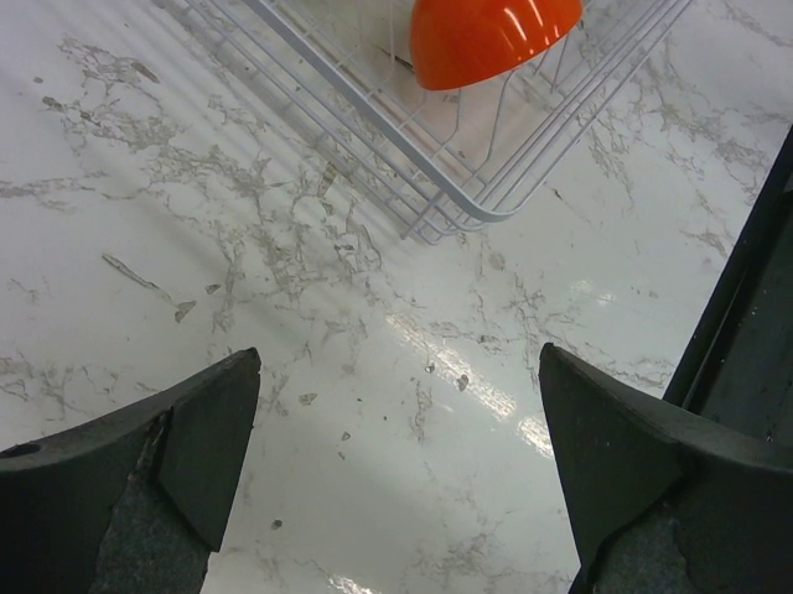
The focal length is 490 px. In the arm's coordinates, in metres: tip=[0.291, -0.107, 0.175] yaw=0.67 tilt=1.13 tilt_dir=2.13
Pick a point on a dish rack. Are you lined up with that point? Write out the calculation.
Dish rack: at (452, 161)
Where the gripper would land if lowered vertically: (343, 389)
Error right in the image ~ 0.079 m
Error up in the image ~ 0.169 m
Image right, in the arm's axes = (cos(yaw), sin(yaw)) = (cos(0.67), sin(0.67)) = (0.784, 0.621)
Image up, in the arm's axes = (-sin(yaw), cos(yaw)) = (-0.621, 0.784)
Move = error right * image right + error up * image up = 0.079 * (0.784, 0.621) + 0.169 * (-0.621, 0.784) = (-0.043, 0.182) m
Target = tip + move = (0.291, -0.107) + (-0.043, 0.182) = (0.248, 0.075) m
Distance to move = sqrt((-0.043)**2 + 0.182**2) = 0.187 m
Lined up (within 0.02 m)? 0.187 >= 0.02, so no
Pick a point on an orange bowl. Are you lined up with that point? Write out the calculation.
Orange bowl: at (466, 42)
Where the gripper would land if lowered vertically: (343, 389)
Error right in the image ~ 0.057 m
Error up in the image ~ 0.190 m
Image right, in the arm's axes = (cos(yaw), sin(yaw)) = (cos(0.67), sin(0.67)) = (0.784, 0.621)
Image up, in the arm's axes = (-sin(yaw), cos(yaw)) = (-0.621, 0.784)
Move = error right * image right + error up * image up = 0.057 * (0.784, 0.621) + 0.190 * (-0.621, 0.784) = (-0.073, 0.184) m
Target = tip + move = (0.291, -0.107) + (-0.073, 0.184) = (0.218, 0.077) m
Distance to move = sqrt((-0.073)**2 + 0.184**2) = 0.198 m
Lined up (within 0.02 m)? 0.198 >= 0.02, so no
